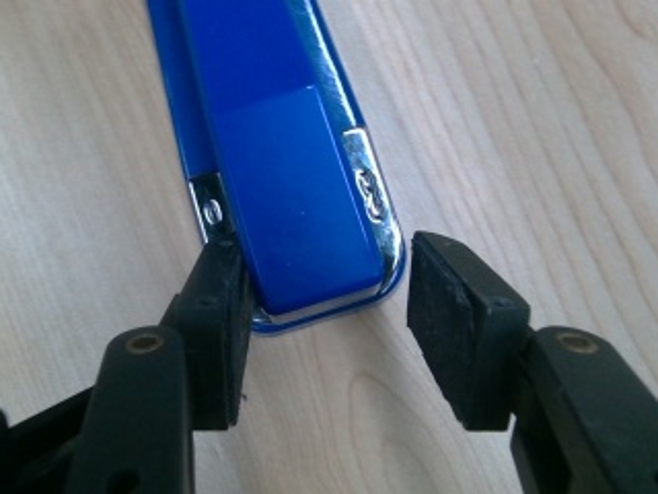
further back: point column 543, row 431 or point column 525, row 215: Point column 525, row 215
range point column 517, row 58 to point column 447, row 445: 12 centimetres
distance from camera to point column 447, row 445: 14 centimetres
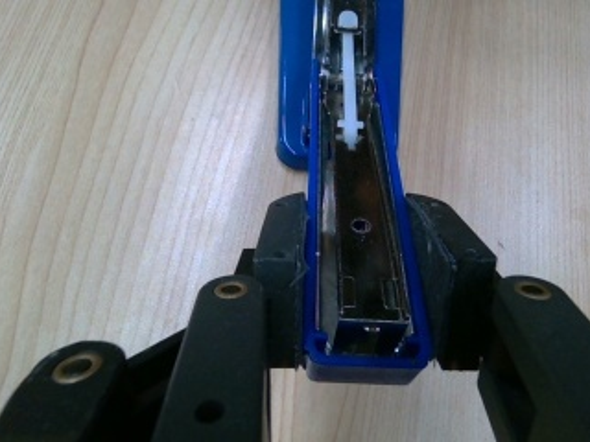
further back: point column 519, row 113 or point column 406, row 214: Point column 519, row 113
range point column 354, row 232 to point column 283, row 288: 2 centimetres
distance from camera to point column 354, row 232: 9 centimetres
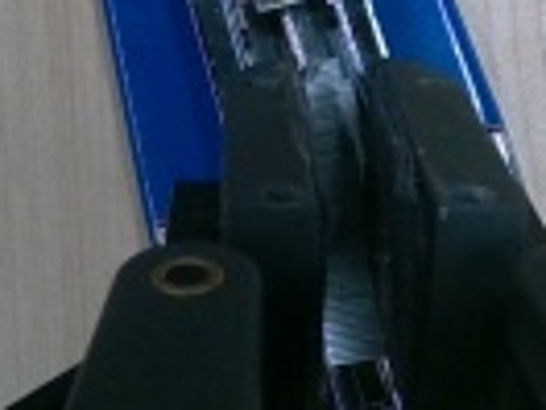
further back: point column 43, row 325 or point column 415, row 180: Point column 43, row 325
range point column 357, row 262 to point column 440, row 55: 5 centimetres
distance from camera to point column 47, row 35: 15 centimetres
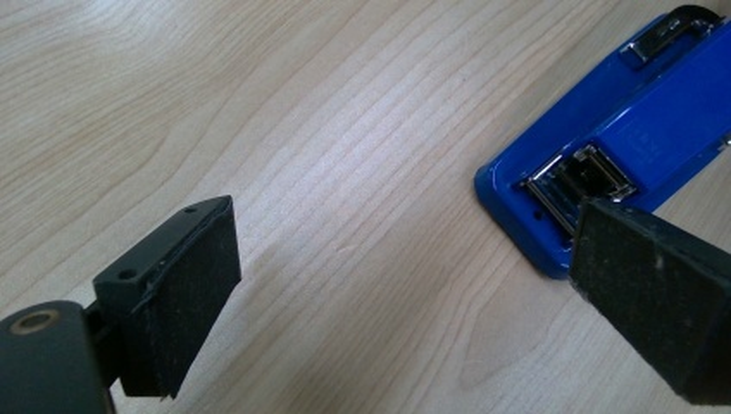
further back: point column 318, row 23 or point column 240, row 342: Point column 318, row 23
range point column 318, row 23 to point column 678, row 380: 15 centimetres
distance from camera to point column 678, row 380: 7 centimetres
